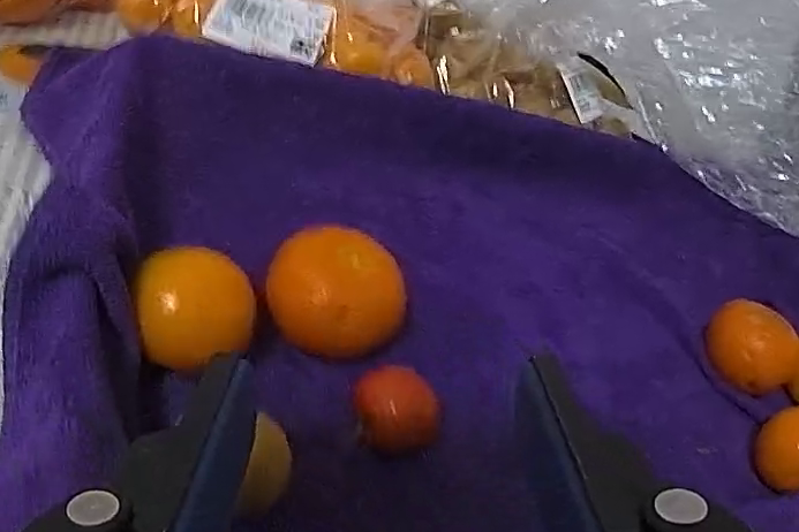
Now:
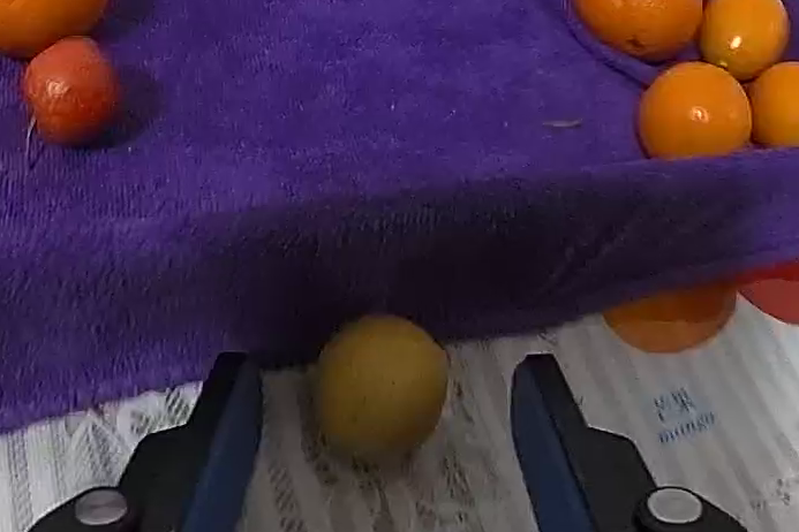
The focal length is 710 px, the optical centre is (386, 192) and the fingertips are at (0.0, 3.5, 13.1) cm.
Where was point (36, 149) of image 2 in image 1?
[355, 449]
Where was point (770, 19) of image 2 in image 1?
out of view
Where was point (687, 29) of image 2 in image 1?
[787, 372]
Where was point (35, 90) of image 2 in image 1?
[375, 405]
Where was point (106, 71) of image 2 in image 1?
[428, 399]
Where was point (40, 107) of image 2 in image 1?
[378, 422]
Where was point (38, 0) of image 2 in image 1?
[361, 322]
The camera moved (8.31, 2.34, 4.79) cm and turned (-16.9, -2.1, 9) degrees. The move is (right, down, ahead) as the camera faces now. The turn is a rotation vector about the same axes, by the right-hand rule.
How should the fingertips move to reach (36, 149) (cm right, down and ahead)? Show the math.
In image 1: (355, 449)
Lens distortion: too large to triangulate
Estimated depth ≈ 14.7 cm
Right of the camera ≈ -7.9 cm
Down from the camera ≈ -1.0 cm
From the fingertips = (right, down, depth) - fingertips = (-7.9, -1.0, 14.7) - (0.0, 3.5, 13.1) = (-7.9, -4.5, 1.6) cm
Would the fingertips close on that exact spot? no
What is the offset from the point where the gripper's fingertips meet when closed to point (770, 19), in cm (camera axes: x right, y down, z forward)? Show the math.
In image 1: out of view, so can't triangulate
Estimated depth ≈ 20.8 cm
Right of the camera ≈ 12.9 cm
Down from the camera ≈ -5.8 cm
From the fingertips = (right, down, depth) - fingertips = (12.9, -5.8, 20.8) - (0.0, 3.5, 13.1) = (12.9, -9.3, 7.7) cm
Would the fingertips close on that exact spot? no
